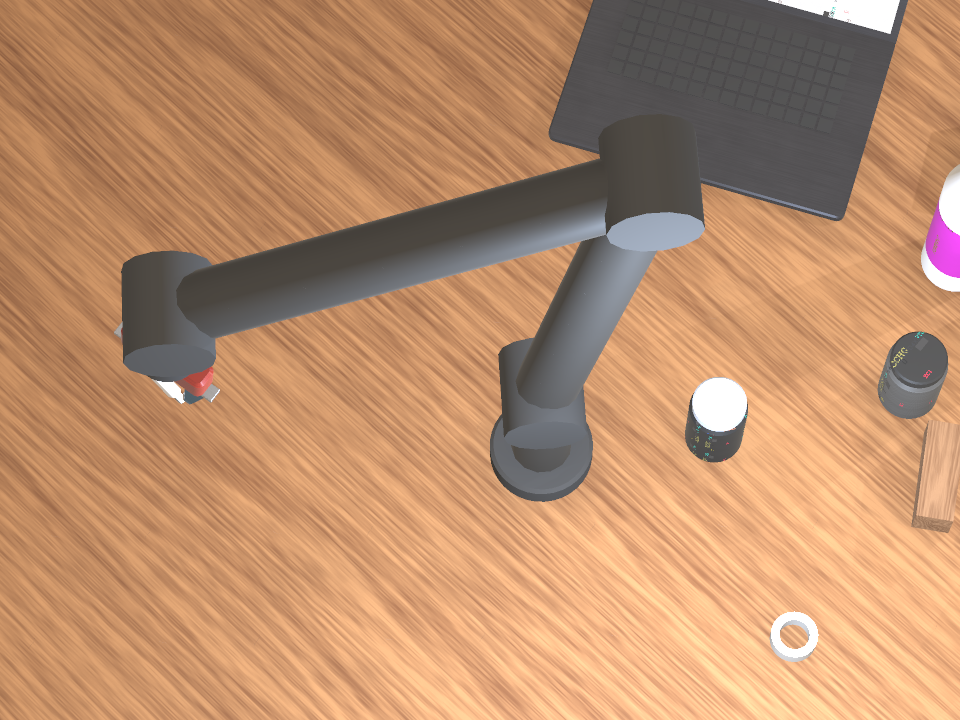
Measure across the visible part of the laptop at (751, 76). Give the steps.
Physical size ≈ 34.4 cm
Edge pixels: (583, 29), (874, 111)
Size in pixels = √((874 - 583)² + (111 - 29)²) = 302 px
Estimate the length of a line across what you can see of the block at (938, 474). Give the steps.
Physical size ≈ 11.7 cm
Edge pixels: (931, 529), (945, 422)
Size in pixels = √((945 - 931)² + (529 - 422)²) = 108 px
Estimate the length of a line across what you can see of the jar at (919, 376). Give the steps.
Physical size ≈ 6.4 cm
Edge pixels: (884, 365), (942, 384)
Size in pixels = √((942 - 884)² + (384 - 365)²) = 61 px
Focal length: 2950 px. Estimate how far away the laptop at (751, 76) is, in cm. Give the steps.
Depth = focal length × physical size / size in pixels = 2950 × 34.4 / 302 = 336.0 cm
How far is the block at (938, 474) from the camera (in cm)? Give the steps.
Depth = focal length × physical size / size in pixels = 2950 × 11.7 / 108 = 319.6 cm
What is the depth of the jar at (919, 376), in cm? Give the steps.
Depth = focal length × physical size / size in pixels = 2950 × 6.4 / 61 = 309.5 cm
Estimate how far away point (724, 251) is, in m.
3.29
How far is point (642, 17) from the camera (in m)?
3.38
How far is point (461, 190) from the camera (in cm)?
332.6
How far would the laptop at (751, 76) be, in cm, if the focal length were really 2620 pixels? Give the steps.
Depth = focal length × physical size / size in pixels = 2620 × 34.4 / 302 = 298.4 cm
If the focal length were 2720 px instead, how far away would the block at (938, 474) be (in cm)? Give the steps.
Depth = focal length × physical size / size in pixels = 2720 × 11.7 / 108 = 294.7 cm
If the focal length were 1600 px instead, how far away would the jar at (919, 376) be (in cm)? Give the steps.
Depth = focal length × physical size / size in pixels = 1600 × 6.4 / 61 = 167.9 cm
